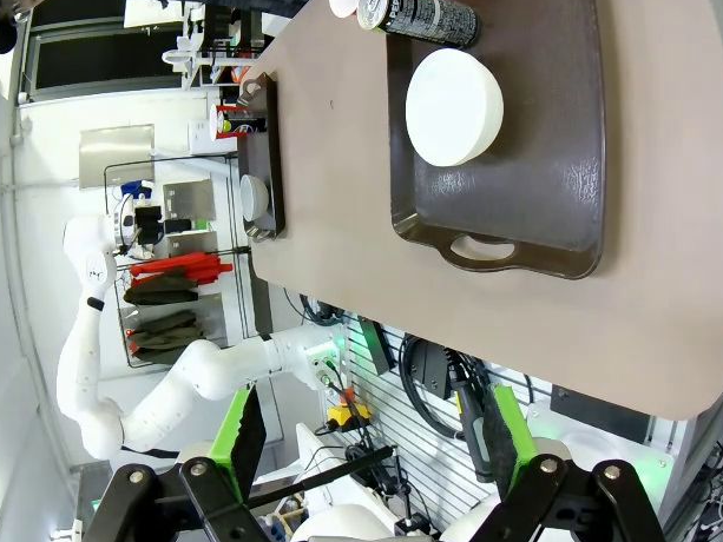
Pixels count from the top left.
- does pixel (90, 467) sit further than 180 centimetres away from the lens
(Y/N)
= Y
- How much distance separates the camera from pixel (378, 396) (centimetres)?
= 99
- Find the depth of pixel (183, 119). (in centimetres)
= 411
- Could you estimate how far pixel (586, 262) is from the camera (centimetres)?
= 31
- Depth to pixel (114, 88), please. (in centimetres)
= 377
- Estimate the distance from the camera to pixel (199, 172). (in centimetres)
= 426
- Judging from the image, how far is pixel (199, 172) from pixel (90, 467) (centimetres)?
= 373
- How far away does pixel (355, 266) sit from the point where this was shot (centimetres)?
= 69
